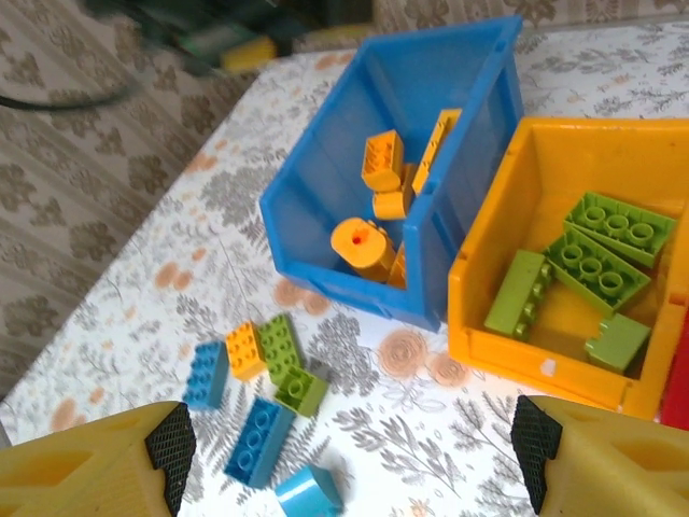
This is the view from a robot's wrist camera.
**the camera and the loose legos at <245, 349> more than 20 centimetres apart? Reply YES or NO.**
YES

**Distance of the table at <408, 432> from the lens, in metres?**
Roughly 0.307 metres from the viewpoint.

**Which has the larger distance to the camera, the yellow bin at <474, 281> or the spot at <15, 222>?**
The spot at <15, 222> is the farther one.

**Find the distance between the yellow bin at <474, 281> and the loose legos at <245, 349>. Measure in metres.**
Roughly 0.227 metres in a straight line.

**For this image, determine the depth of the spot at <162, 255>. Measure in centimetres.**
Its depth is about 58.5 centimetres.

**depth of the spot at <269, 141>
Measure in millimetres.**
Close to 613 millimetres.

